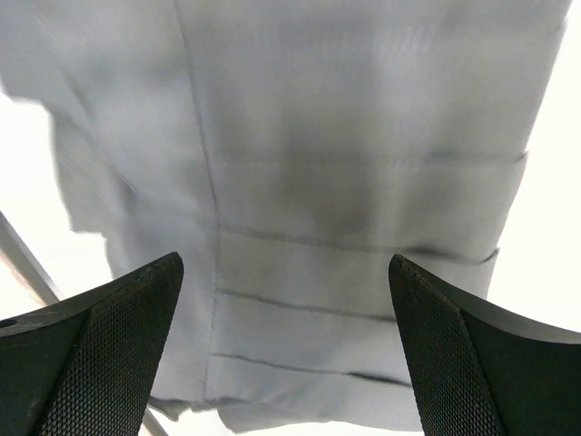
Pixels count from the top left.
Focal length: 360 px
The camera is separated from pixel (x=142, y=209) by 18.2 centimetres.
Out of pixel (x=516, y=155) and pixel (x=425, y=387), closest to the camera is pixel (x=425, y=387).
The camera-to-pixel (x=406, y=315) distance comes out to 12.2 centimetres.
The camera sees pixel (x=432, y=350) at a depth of 9.8 centimetres.
